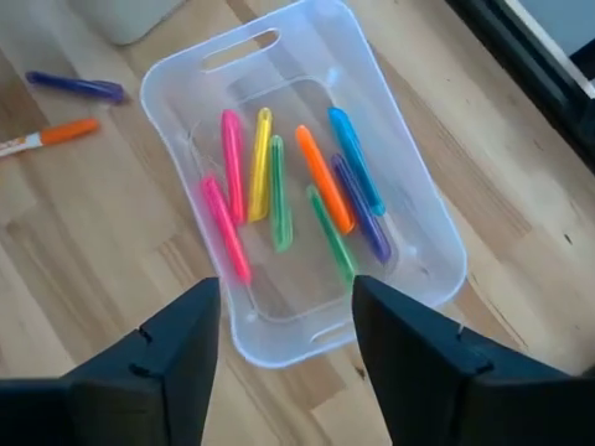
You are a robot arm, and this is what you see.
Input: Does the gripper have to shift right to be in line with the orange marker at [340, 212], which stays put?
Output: yes
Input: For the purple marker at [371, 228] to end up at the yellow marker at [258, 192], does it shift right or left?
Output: left
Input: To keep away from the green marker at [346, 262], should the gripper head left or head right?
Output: left
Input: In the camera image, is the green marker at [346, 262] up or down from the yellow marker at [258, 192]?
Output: down
